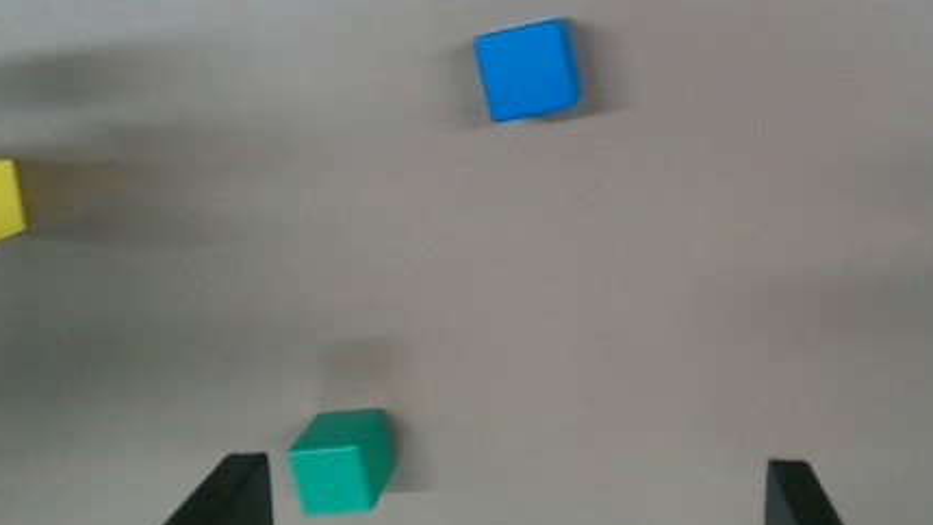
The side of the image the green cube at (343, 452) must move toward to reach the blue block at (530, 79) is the right.
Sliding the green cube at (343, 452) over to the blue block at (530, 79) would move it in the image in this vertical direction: up.
